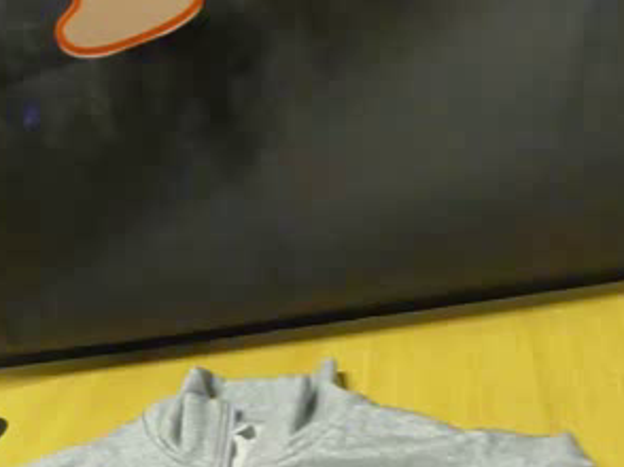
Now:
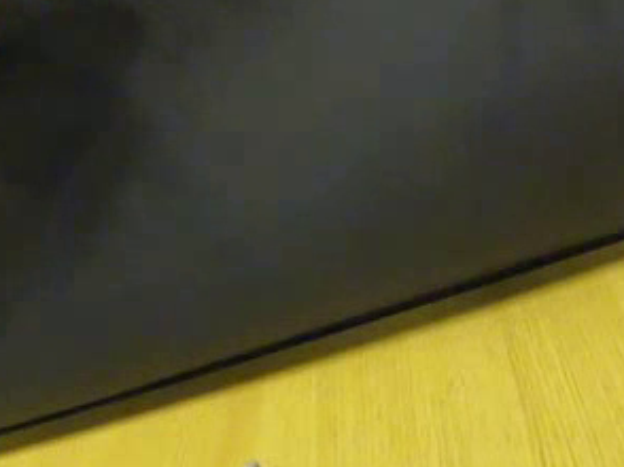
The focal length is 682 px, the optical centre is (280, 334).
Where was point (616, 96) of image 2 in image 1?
out of view
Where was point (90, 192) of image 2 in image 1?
[238, 152]
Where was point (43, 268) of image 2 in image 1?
[179, 205]
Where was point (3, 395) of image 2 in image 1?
[100, 310]
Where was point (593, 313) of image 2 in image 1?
[598, 320]
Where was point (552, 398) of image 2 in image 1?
[556, 370]
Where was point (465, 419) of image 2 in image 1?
[486, 377]
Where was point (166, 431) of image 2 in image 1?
[232, 365]
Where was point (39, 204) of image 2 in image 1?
[194, 153]
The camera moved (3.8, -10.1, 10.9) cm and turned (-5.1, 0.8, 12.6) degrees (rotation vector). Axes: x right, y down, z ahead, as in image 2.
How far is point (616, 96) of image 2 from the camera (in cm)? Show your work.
In image 1: out of view, so can't triangulate
Depth ≈ 35.2 cm
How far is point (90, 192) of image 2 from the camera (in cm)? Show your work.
In image 1: (238, 152)
Lens distortion: too large to triangulate
Depth ≈ 41.5 cm
